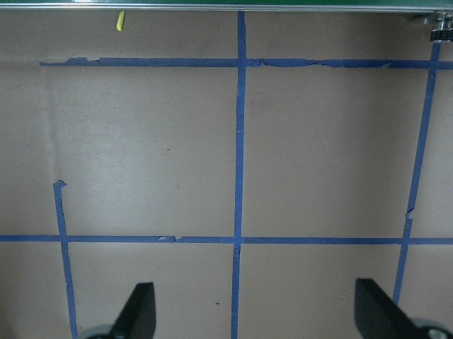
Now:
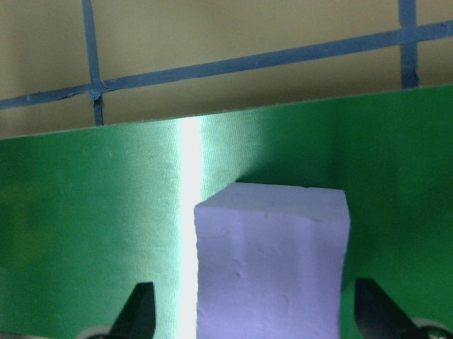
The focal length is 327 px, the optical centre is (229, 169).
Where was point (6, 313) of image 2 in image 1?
out of view
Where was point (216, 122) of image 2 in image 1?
out of view
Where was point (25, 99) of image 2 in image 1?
out of view
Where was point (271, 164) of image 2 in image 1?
out of view
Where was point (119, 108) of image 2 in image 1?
out of view
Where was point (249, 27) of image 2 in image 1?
out of view
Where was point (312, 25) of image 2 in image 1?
out of view
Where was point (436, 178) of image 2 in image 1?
out of view
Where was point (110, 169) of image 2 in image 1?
out of view
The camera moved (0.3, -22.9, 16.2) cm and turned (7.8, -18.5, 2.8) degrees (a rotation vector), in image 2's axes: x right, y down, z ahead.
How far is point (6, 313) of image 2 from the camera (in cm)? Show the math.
Same point in image 1: out of view, so can't triangulate
Depth by eye ≈ 25.0 cm
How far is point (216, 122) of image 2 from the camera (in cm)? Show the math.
Same point in image 1: out of view, so can't triangulate
Depth by eye ≈ 18.0 cm
